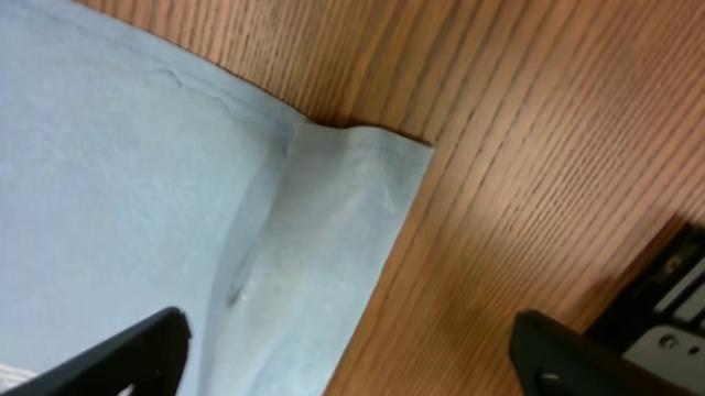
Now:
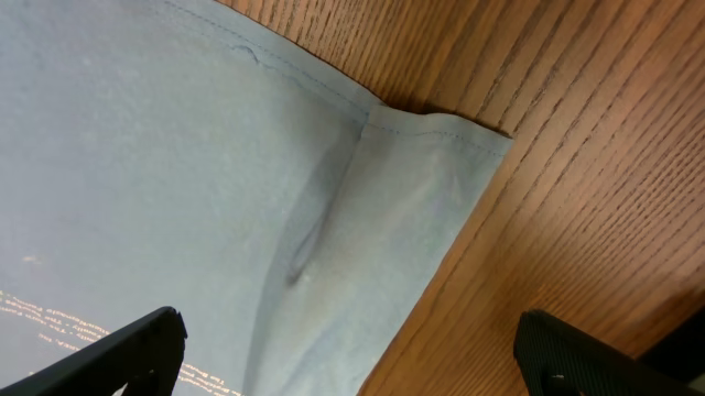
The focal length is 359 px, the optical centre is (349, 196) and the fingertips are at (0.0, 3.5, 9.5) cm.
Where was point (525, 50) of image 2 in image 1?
[436, 64]
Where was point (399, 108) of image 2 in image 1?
[323, 123]
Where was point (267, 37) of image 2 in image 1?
[187, 60]
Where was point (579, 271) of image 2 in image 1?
[511, 267]
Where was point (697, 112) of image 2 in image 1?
[591, 116]
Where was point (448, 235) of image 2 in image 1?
[385, 243]
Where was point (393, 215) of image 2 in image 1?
[329, 227]
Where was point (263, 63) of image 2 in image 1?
[186, 85]
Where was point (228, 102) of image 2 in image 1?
[153, 126]
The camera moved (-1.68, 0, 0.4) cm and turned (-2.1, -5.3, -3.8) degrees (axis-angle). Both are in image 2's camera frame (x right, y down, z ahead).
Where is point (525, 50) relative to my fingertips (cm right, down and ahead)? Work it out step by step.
Same point in image 1: (436, 64)
Lens distortion: small
Without the rotation = (436, 64) rotated by (2.1, 5.3, 3.8) degrees = (483, 52)
Disparity in x = 483 - 525 = -42 px
Pixels from centre = 483 - 349 = 134 px
Depth = (focal length · move right - pixels from centre · move ahead) / disparity = (359 · (-1.68) - 134 · 0.4) / (-42) = (-603.12 - 53.6) / (-42) = -656.72 / (-42) = 15.6 cm
Right of the camera ≈ 7.8 cm
Down from the camera ≈ -6.4 cm
Offset = (right, down, depth) - fingertips = (7.8, -6.4, 15.6) - (0.0, 3.5, 9.5) = (7.8, -9.9, 6.1) cm
Between the fingers? no
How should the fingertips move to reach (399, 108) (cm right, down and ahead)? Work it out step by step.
Same point in image 1: (323, 123)
Lens distortion: small
Without the rotation = (323, 123) rotated by (2.1, 5.3, 3.8) degrees = (362, 109)
Disparity in x = 362 - 399 = -37 px
Pixels from centre = 362 - 349 = 13 px
Depth = (focal length · move right - pixels from centre · move ahead) / disparity = (359 · (-1.68) - 13 · 0.4) / (-37) = (-603.12 - 5.2) / (-37) = -608.32 / (-37) = 16.4 cm
Right of the camera = (x - centre x) · depth / focal length = (399 - 349) · 16.4 / 359 = 2.3 cm
Down from the camera = (y - centre y) · depth / focal length = (108 - 196) · 16.4 / 359 = -4.0 cm
Offset = (right, down, depth) - fingertips = (2.3, -4.0, 16.4) - (0.0, 3.5, 9.5) = (2.3, -7.5, 6.9) cm
Between the fingers? no
